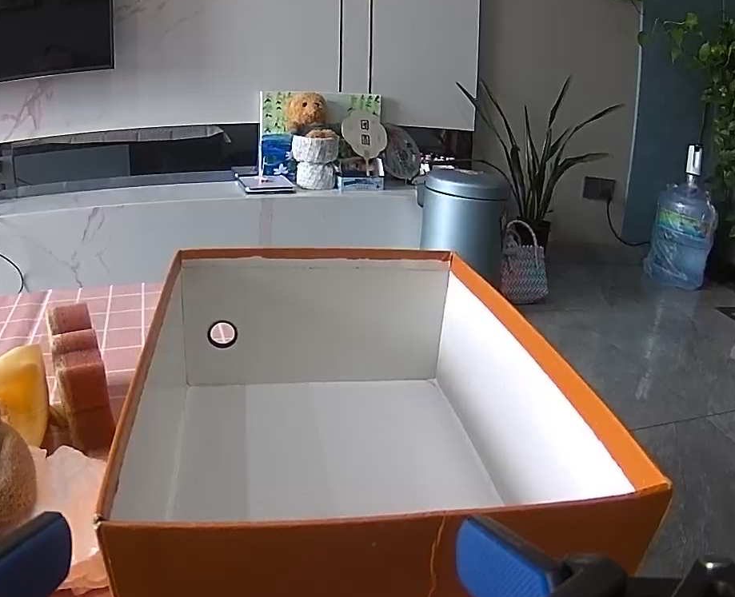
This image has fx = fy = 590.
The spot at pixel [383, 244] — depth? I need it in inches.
72.3 inches

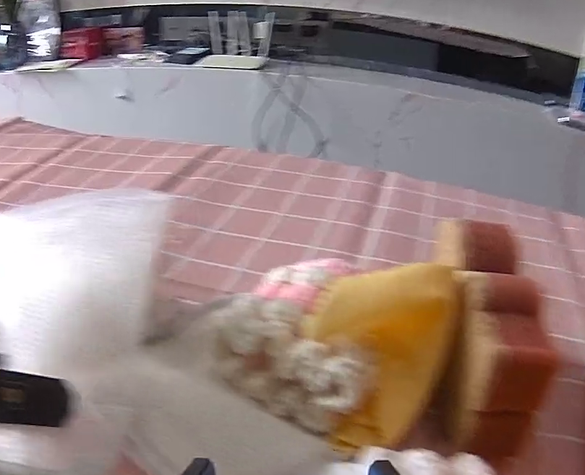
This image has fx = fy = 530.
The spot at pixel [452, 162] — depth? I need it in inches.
57.9 inches

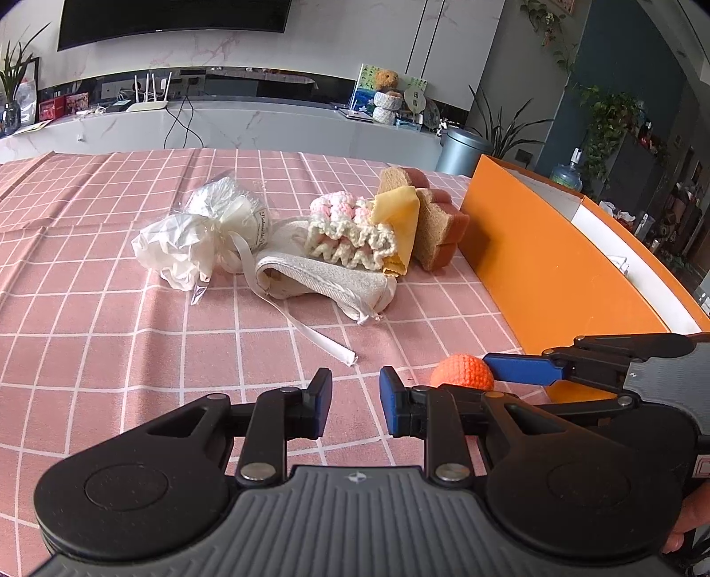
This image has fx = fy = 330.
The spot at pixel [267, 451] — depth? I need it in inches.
2.6 inches

